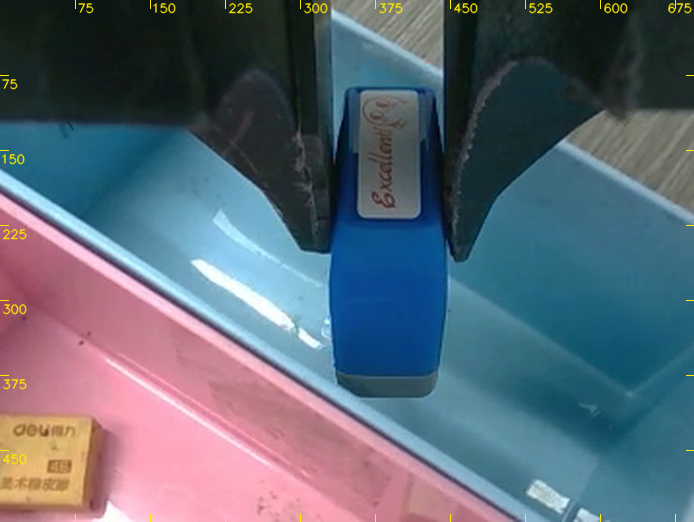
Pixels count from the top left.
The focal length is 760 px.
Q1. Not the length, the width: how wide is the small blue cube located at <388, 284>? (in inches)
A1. 0.7 inches

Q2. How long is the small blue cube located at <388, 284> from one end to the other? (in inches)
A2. 2.1 inches

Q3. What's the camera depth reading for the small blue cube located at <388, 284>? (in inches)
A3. 4.6 inches

